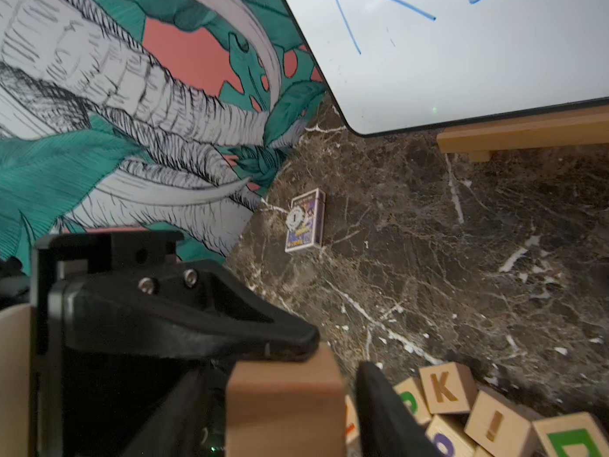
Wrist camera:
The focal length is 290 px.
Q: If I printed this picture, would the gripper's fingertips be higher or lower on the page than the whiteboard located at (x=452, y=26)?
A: lower
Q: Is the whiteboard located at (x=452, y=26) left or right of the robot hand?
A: right
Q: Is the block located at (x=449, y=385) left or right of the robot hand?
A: right
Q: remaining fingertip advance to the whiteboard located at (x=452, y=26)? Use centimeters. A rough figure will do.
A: around 20 centimeters
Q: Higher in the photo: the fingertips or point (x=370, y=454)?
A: the fingertips
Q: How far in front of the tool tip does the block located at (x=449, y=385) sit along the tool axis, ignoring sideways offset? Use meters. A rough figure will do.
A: around 0.08 meters
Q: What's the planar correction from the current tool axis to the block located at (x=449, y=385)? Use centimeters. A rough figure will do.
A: right 13 centimeters, down 13 centimeters
